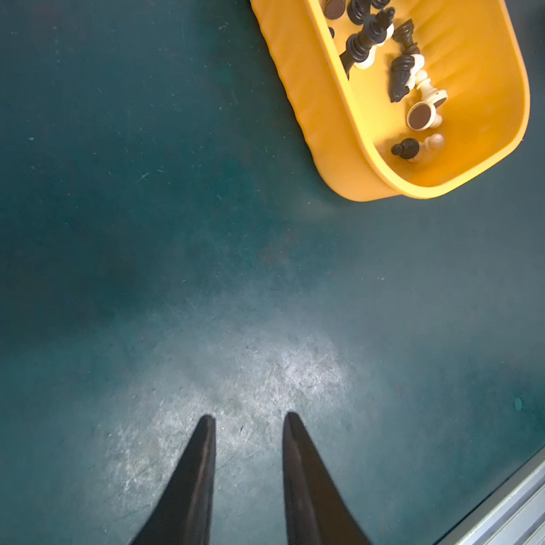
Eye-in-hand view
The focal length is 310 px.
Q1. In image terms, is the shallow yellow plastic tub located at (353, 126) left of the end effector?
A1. No

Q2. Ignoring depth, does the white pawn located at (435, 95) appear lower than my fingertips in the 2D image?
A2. No

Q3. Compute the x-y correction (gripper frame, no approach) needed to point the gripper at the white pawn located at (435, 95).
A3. Right: 154 millimetres, up: 92 millimetres

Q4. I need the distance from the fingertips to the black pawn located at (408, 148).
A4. About 241 millimetres

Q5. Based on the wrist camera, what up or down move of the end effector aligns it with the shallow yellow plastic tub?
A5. Up: 76 millimetres

